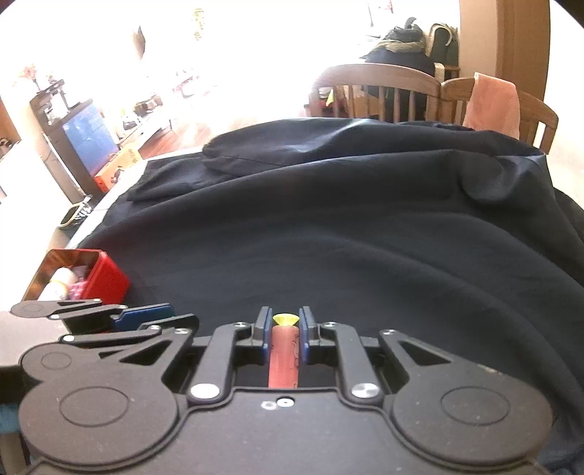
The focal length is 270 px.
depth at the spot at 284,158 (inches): 14.4
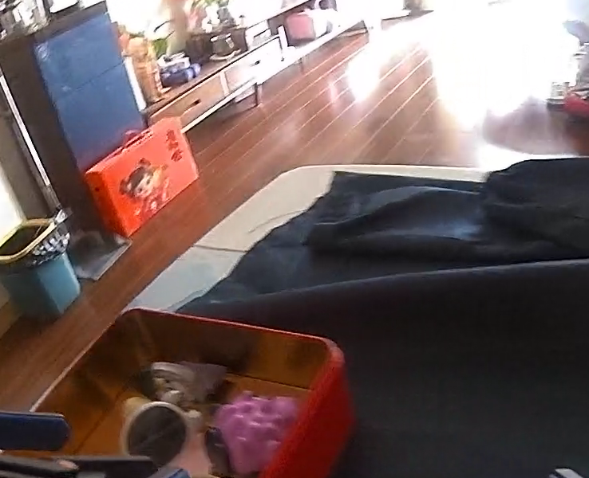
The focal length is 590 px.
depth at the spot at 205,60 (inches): 120.6
